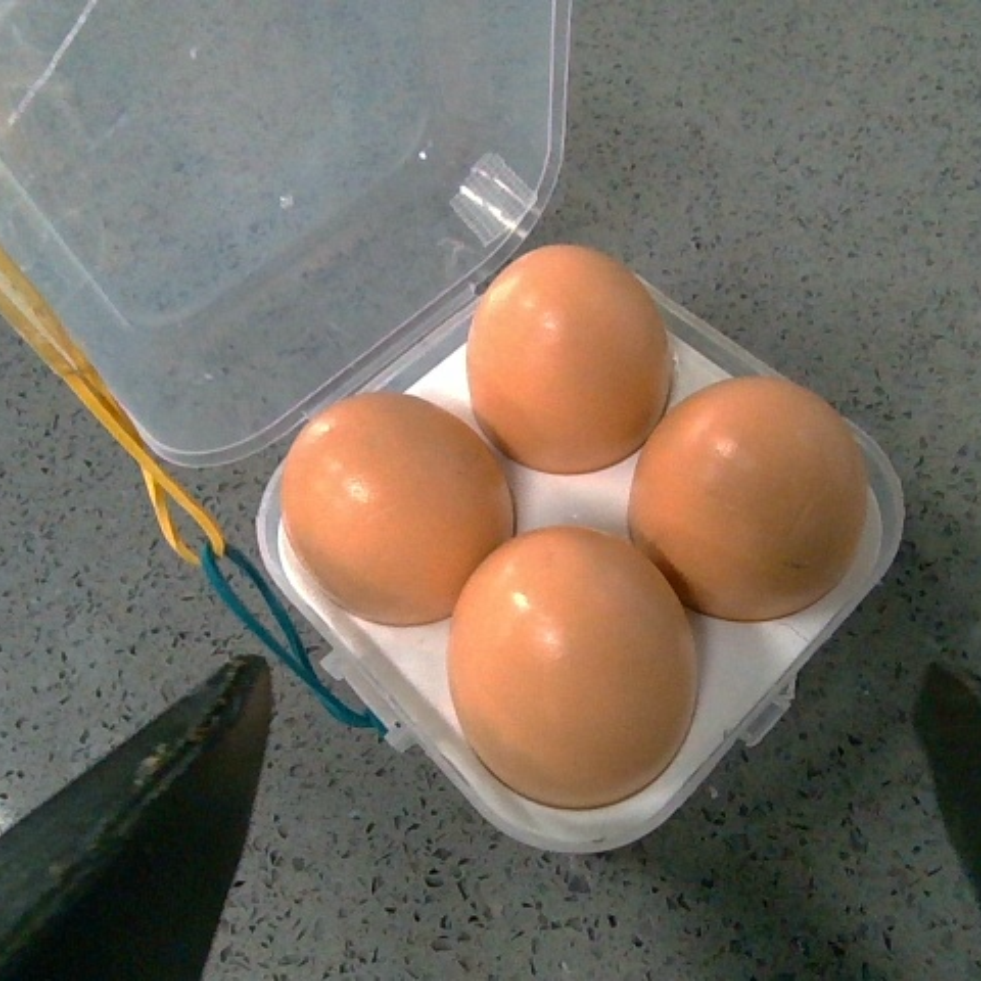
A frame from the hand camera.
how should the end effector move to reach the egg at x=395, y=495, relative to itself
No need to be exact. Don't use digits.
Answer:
left twenty-eight millimetres, up two millimetres and forward forty-four millimetres
